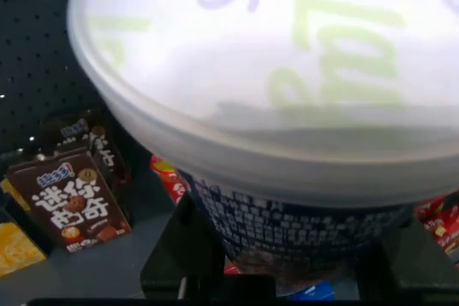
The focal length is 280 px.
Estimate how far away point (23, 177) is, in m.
0.318
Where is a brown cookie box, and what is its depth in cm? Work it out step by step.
Location: (59, 183)
Endpoints: (35, 217), (104, 181)
Size in pixels = √((104 − 35)² + (217 − 181)²) = 78 px
Real size ≈ 9.4 cm
Depth = focal length × real size / size in pixels = 280 × 9.4 / 78 = 33.7 cm
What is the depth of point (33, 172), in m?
0.320
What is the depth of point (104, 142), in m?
0.459
